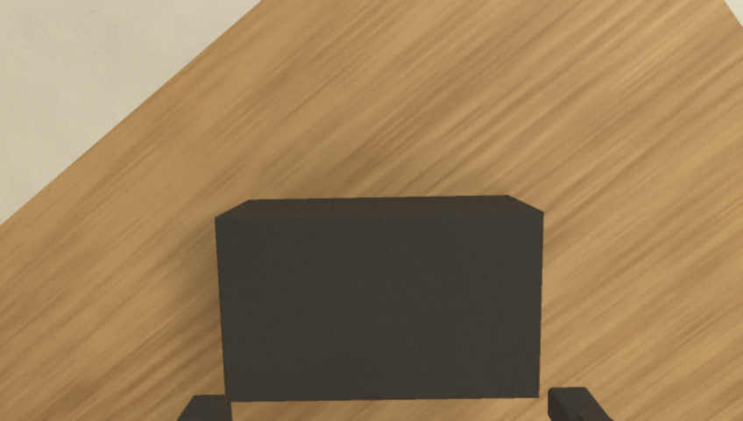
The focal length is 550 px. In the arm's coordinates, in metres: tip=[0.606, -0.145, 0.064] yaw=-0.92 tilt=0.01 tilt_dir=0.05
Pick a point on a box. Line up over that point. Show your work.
Box: at (380, 298)
Spot straight below the gripper: (384, 309)
Error right in the image ≈ -0.001 m
Error up in the image ≈ 0.005 m
Image right, in the arm's axes = (cos(yaw), sin(yaw)) = (cos(-0.92), sin(-0.92)) = (0.606, -0.796)
Image up, in the arm's axes = (-sin(yaw), cos(yaw)) = (0.796, 0.606)
Move = error right × image right + error up × image up = -0.001 × (0.606, -0.796) + 0.005 × (0.796, 0.606) = (0.003, 0.004) m
New position = tip + move = (0.606, -0.145) + (0.003, 0.004) = (0.609, -0.141) m
Distance to move = √(0.003² + 0.004²) = 0.005 m
Already lined up (within 0.02 m)? 0.005 < 0.02, so yes
